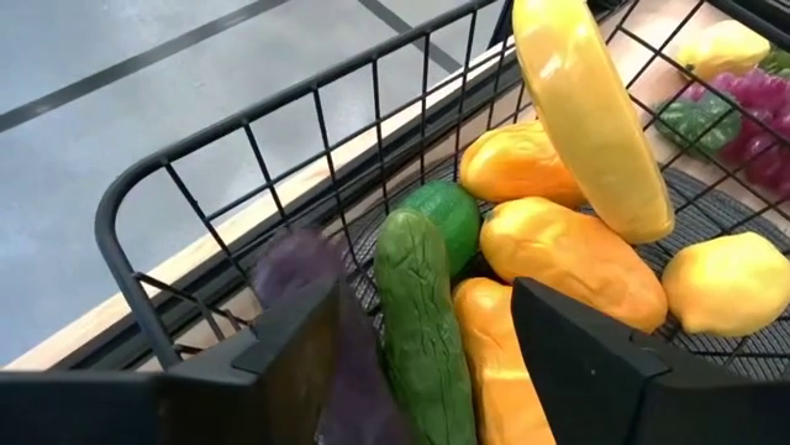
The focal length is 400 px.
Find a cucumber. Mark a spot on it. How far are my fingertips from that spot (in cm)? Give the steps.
Where the fingertips would meet: pixel (434, 296), depth ~ 11.0 cm
Cucumber: pixel (420, 314), depth ~ 17.1 cm
Ahead = object depth - fingertip depth = 17.1 - 11.0 = 6.1 cm
Right of the fingertips ~ 0.0 cm
Down from the fingertips ~ 1.9 cm
Straight-line distance = sqrt(ahead**2 + right**2 + down**2) = sqrt(6.1**2 + 0.0**2 + 1.9**2) = 6.4 cm
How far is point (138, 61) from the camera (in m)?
1.421
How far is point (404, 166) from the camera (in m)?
0.275
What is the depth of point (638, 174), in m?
0.184
